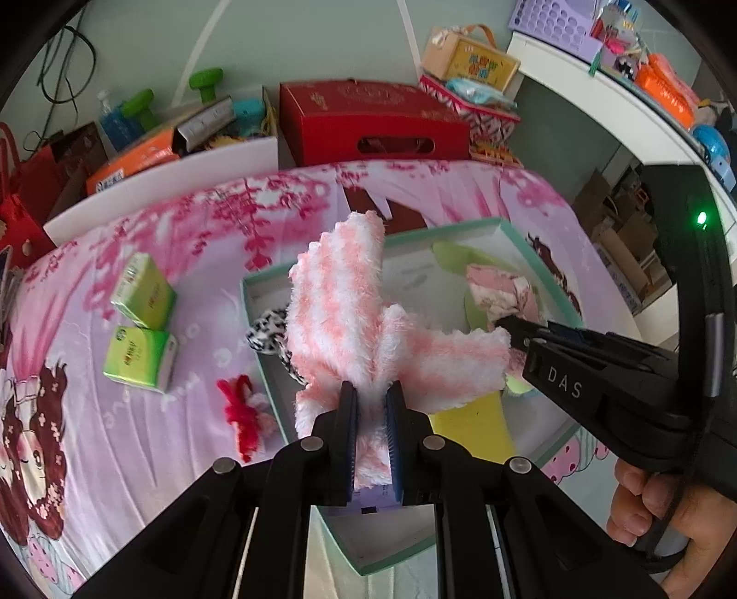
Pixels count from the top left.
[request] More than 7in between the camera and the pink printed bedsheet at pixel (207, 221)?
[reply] yes
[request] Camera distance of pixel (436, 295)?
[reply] Approximately 10.2in.
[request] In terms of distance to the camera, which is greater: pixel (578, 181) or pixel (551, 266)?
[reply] It would be pixel (578, 181).
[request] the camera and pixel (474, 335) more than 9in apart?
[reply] no
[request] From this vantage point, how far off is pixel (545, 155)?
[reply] I'd estimate 36.0in.
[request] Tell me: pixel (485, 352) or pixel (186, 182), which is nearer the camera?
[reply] Pixel (485, 352), I think.
